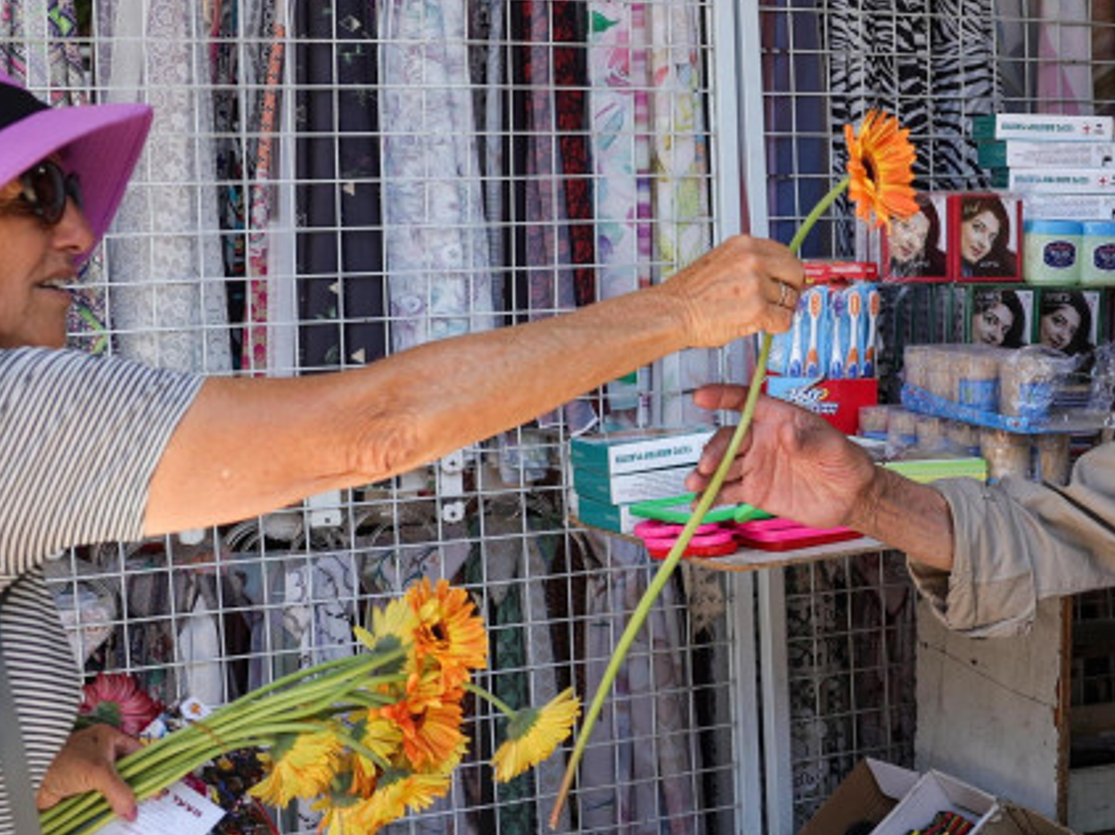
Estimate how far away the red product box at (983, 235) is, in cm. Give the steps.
Edges: (983, 190), (983, 281)
True size ≈ 16.1 cm
Size in pixels = 281 - 190 = 91 px
Focal length ≈ 1840 px
Depth = focal length × true size / size in pixels = 1840 × 16.1 / 91 = 325.5 cm
